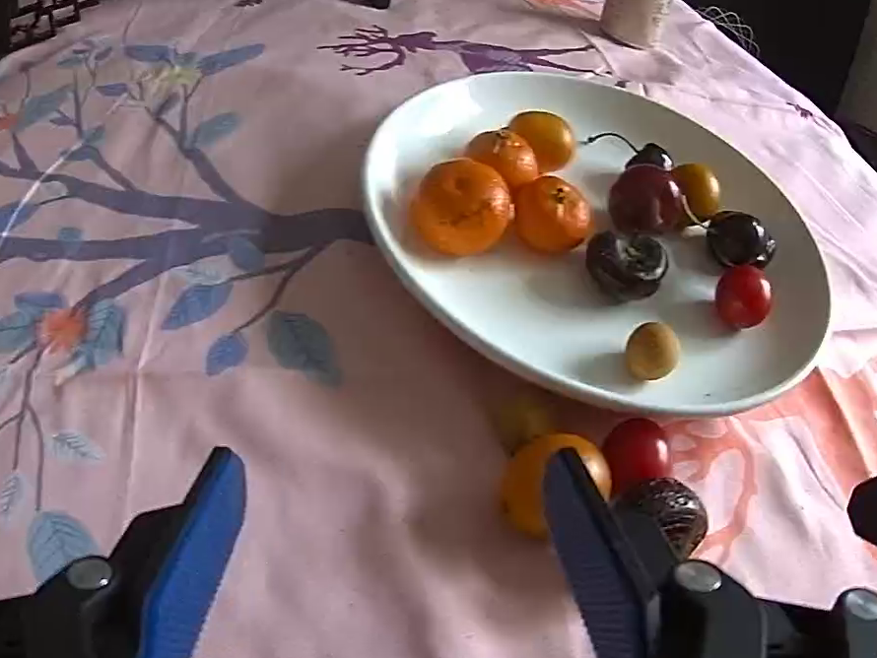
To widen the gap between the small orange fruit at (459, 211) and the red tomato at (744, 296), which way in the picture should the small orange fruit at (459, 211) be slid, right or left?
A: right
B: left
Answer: B: left
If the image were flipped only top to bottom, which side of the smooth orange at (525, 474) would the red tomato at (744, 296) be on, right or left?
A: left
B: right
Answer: B: right
